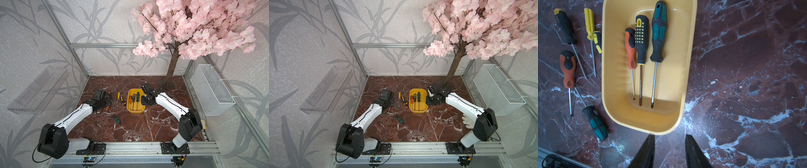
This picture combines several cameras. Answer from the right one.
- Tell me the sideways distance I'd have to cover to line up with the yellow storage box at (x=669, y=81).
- left 2 millimeters
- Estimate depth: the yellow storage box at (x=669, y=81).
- approximately 219 millimeters
